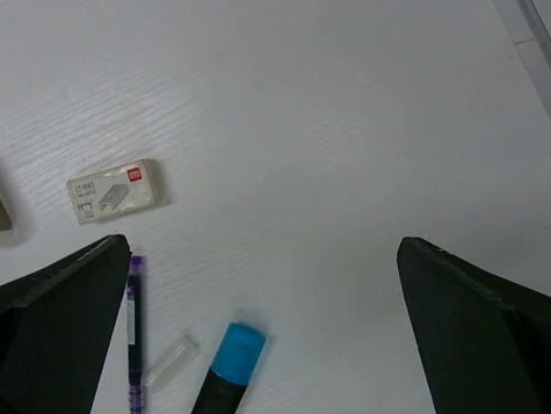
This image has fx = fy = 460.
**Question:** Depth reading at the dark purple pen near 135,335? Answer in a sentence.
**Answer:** From the viewpoint of this photo, the dark purple pen near 135,335 is 30.5 centimeters away.

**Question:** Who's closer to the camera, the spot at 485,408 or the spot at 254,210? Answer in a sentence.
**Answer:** In the comparison between the spot at 485,408 and the spot at 254,210, the closer to the camera is the spot at 485,408.

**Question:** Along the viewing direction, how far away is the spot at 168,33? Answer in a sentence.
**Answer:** Looking through the camera, the spot at 168,33 is about 29.5 centimeters away.

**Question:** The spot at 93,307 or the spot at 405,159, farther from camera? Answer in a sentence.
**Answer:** Of the spot at 93,307 and the spot at 405,159, the camera is farther from the spot at 405,159.

